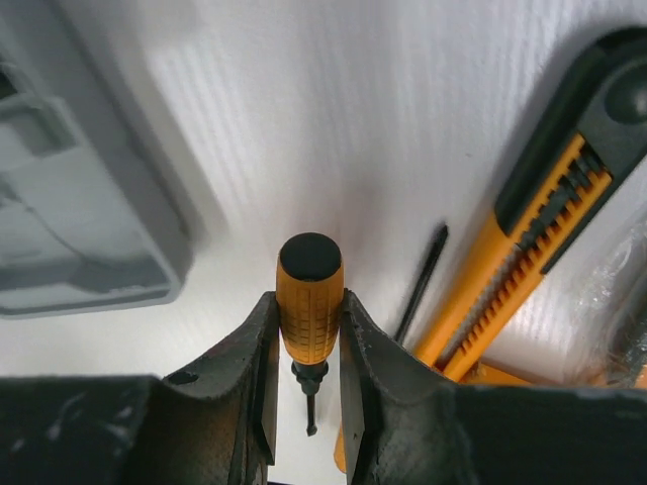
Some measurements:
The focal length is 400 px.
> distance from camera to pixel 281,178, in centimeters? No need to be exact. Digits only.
14
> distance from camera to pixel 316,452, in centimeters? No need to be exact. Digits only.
26
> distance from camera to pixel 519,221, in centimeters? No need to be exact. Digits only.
12
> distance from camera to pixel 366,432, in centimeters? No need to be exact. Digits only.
8
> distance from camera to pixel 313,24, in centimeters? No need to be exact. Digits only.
11
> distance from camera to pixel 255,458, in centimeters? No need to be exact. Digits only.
8
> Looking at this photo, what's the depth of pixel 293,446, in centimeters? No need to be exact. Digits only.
26
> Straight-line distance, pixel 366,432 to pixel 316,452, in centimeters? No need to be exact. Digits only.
21
